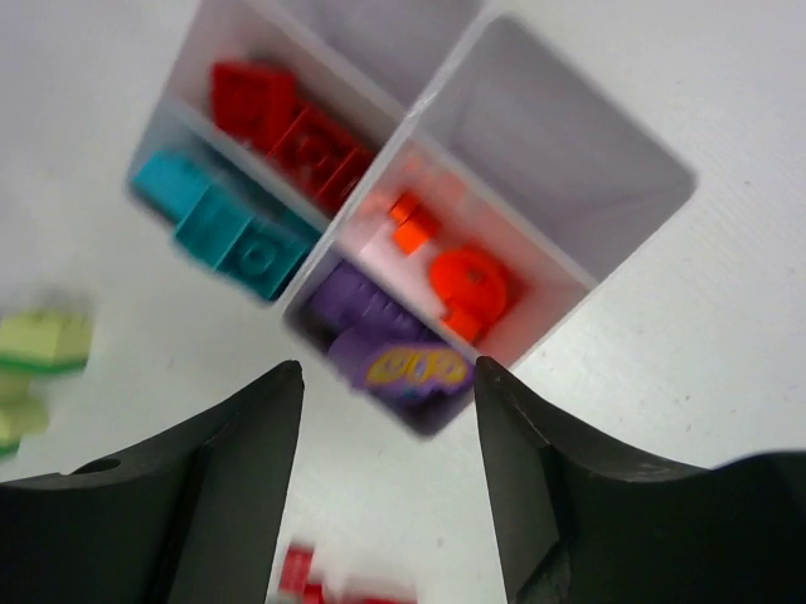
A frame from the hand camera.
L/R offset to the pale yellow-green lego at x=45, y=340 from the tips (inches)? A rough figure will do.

7 in left

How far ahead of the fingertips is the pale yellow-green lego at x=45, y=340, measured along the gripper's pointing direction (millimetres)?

76 mm

